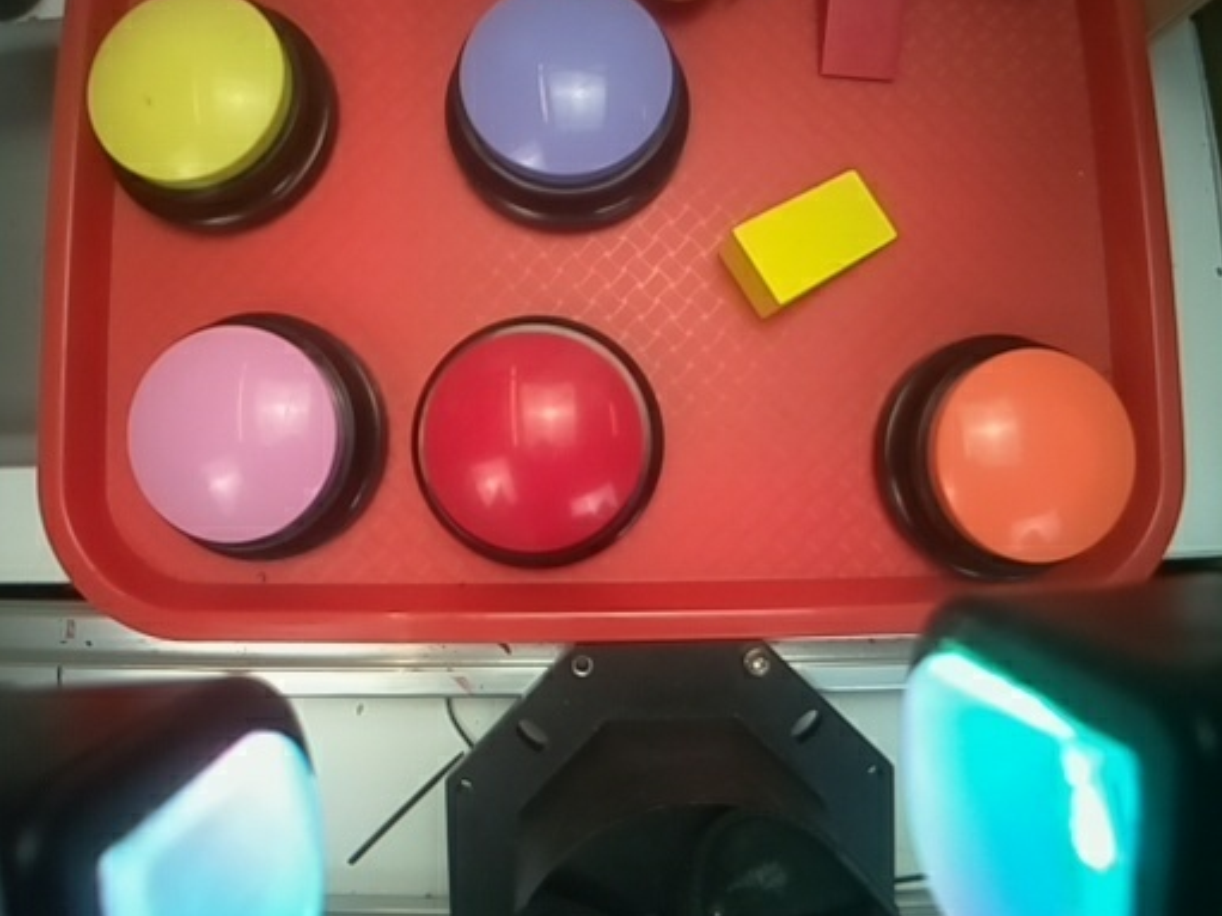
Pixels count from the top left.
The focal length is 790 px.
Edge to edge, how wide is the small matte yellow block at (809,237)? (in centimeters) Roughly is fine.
3 cm
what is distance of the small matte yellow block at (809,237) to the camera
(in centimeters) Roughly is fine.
27 cm
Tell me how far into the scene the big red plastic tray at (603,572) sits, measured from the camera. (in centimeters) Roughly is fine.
28 cm
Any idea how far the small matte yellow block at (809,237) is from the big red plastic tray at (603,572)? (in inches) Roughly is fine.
5 in
